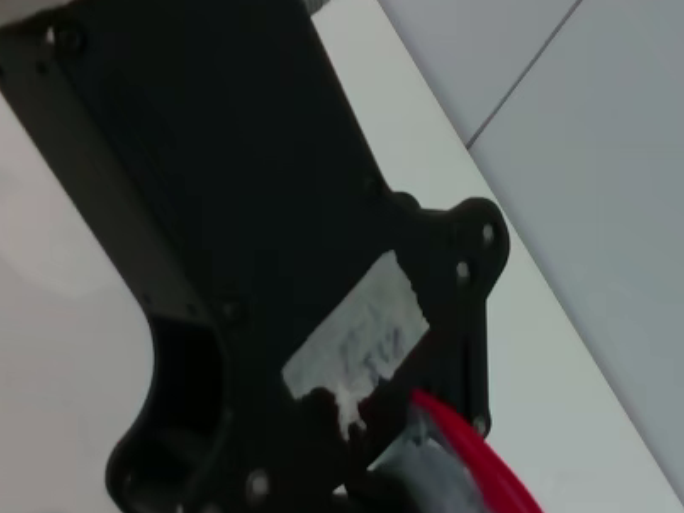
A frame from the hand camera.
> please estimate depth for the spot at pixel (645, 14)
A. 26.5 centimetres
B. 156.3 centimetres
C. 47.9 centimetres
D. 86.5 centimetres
C
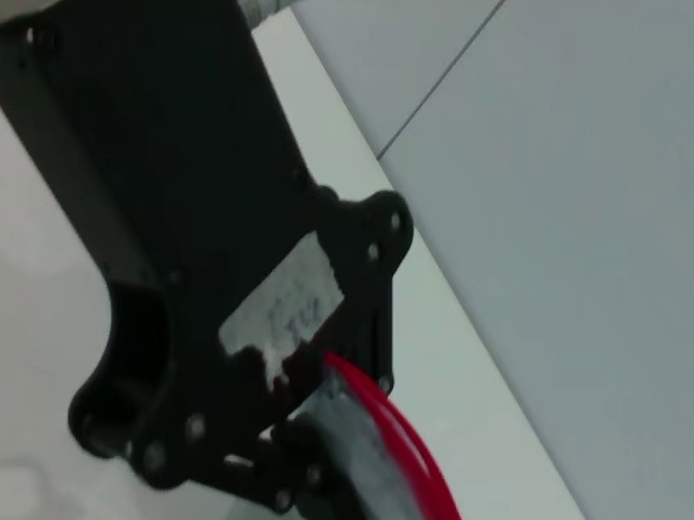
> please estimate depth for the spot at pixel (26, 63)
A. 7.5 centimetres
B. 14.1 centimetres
B
